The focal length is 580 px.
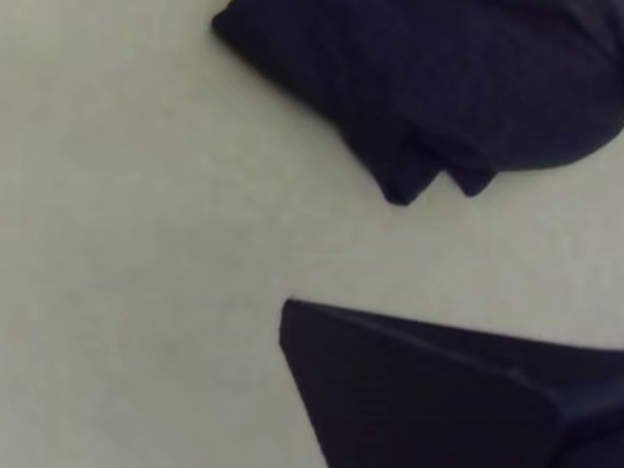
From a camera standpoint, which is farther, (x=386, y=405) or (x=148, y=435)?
(x=148, y=435)

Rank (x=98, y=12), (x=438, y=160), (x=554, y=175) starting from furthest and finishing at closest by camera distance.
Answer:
(x=554, y=175) → (x=438, y=160) → (x=98, y=12)

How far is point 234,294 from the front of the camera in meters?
0.270

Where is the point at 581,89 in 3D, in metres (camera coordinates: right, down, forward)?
(0.180, -0.082, 0.337)

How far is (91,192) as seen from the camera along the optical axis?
252mm

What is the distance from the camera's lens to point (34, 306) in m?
0.233

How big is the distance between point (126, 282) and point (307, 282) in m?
0.088

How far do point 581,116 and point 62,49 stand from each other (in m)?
0.314

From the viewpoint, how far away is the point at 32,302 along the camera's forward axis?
23.3 centimetres

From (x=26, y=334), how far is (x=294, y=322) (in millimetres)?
173

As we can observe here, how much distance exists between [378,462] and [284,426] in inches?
7.76

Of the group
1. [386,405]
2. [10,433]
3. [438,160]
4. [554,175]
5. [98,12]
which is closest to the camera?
[386,405]

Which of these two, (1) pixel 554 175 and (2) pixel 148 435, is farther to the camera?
(1) pixel 554 175

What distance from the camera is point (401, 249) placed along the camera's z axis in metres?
0.310

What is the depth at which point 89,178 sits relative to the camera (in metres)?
0.252

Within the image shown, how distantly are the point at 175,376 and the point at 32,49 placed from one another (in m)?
0.174

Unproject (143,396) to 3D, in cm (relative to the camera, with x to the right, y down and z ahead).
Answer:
(-7.2, 7.4, 24.6)

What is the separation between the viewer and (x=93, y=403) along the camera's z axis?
0.777 feet

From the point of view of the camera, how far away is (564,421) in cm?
5.1

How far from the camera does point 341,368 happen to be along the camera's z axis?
3.64 inches

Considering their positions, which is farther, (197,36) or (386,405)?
(197,36)

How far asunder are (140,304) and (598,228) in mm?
313

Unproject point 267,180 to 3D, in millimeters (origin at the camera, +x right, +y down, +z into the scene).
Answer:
(-22, -26, 286)
